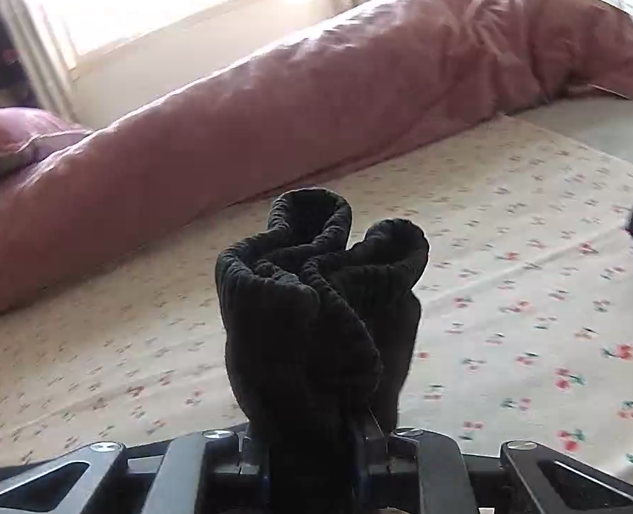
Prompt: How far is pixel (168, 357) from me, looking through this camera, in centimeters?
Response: 40.8 centimeters

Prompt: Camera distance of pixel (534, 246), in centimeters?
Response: 38.7 centimeters

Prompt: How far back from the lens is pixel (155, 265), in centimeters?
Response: 62.1 centimeters

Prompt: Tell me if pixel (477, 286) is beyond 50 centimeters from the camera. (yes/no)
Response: no

